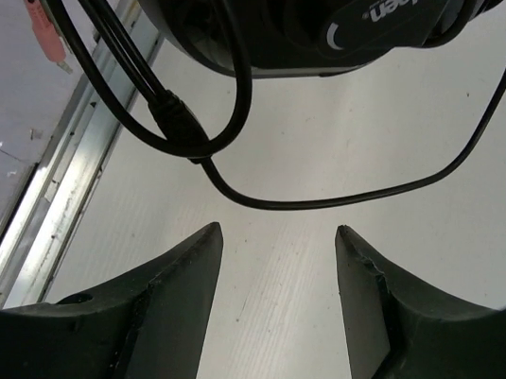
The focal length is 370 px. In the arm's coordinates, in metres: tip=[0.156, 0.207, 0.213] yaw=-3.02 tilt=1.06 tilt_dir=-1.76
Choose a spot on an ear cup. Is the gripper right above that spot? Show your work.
Ear cup: pixel (369, 4)
Spot straight below the gripper: (177, 231)
Error right in the picture ≈ -0.014 m (as if seen from straight overhead; perspective puts the point's pixel right of the landing spot)
Error up in the picture ≈ 0.052 m
Picture right, in the arm's axes = (cos(yaw), sin(yaw)) = (cos(-3.02), sin(-3.02)) = (-0.993, -0.121)
Picture up, in the arm's axes = (-sin(yaw), cos(yaw)) = (0.121, -0.993)
Move = error right × picture right + error up × picture up = -0.014 × (-0.993, -0.121) + 0.052 × (0.121, -0.993) = (0.020, -0.050) m
Goal = tip + move = (0.156, 0.207) + (0.020, -0.050) = (0.176, 0.157) m
Distance to move = √(0.020² + (-0.050)²) = 0.054 m
Lined up (within 0.02 m)? 0.054 ≥ 0.02, so no
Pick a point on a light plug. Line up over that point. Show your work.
Light plug: pixel (43, 33)
Spot straight below the gripper: (177, 231)
Error right in the picture ≈ -0.108 m
Error up in the picture ≈ 0.150 m
Picture right, in the arm's axes = (cos(yaw), sin(yaw)) = (cos(-3.02), sin(-3.02)) = (-0.993, -0.121)
Picture up, in the arm's axes = (-sin(yaw), cos(yaw)) = (0.121, -0.993)
Move = error right × picture right + error up × picture up = -0.108 × (-0.993, -0.121) + 0.150 × (0.121, -0.993) = (0.125, -0.136) m
Goal = tip + move = (0.156, 0.207) + (0.125, -0.136) = (0.281, 0.071) m
Distance to move = √(0.125² + (-0.136)²) = 0.185 m
Lined up to begin with (within 0.02 m)? 0.185 ≥ 0.02, so no
